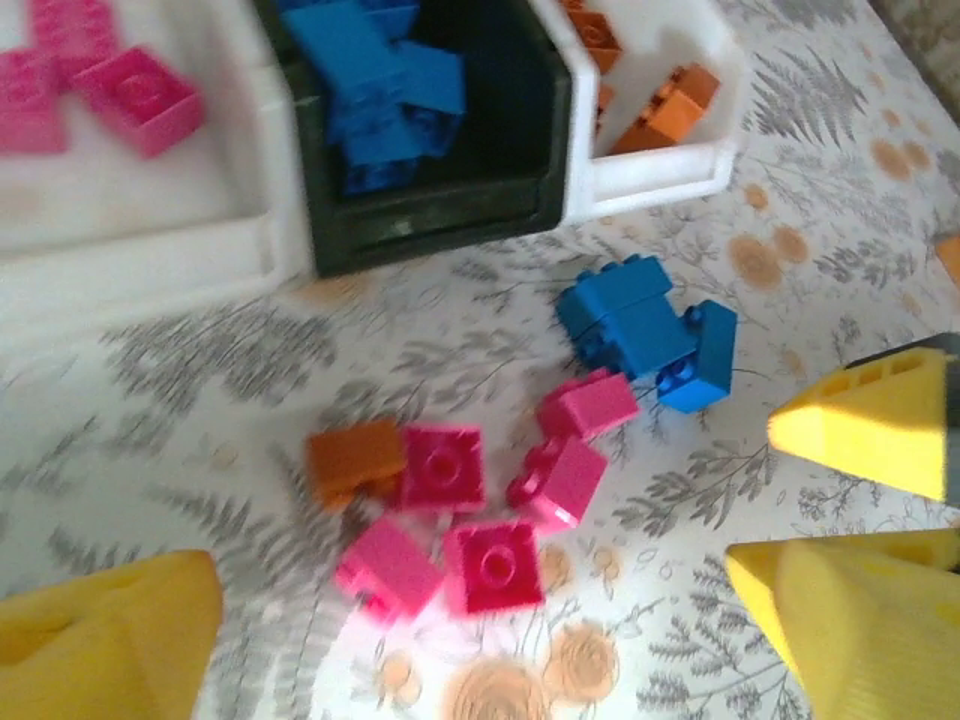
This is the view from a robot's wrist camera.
Input: With the camera looking straight north, which compass direction, west or east, leads from the pink brick @ (384,569) toward the small pink lego @ (138,96)?
Options: east | west
Output: west
Input: Which is nearer to bumping into the top border of the picture: the small pink lego @ (138,96) or the pink brick @ (384,569)?
Options: the pink brick | the small pink lego
Output: the small pink lego
Input: After turning the image a quarter turn counterclockwise, would the pink brick @ (384,569) sit above or below the small pink lego @ (138,96)?
Options: below | above
Output: above
Input: If detections are sorted by top-left-origin y in descending order, which comes first, the small pink lego @ (138,96) or the pink brick @ (384,569)?
Options: the small pink lego | the pink brick
Output: the pink brick
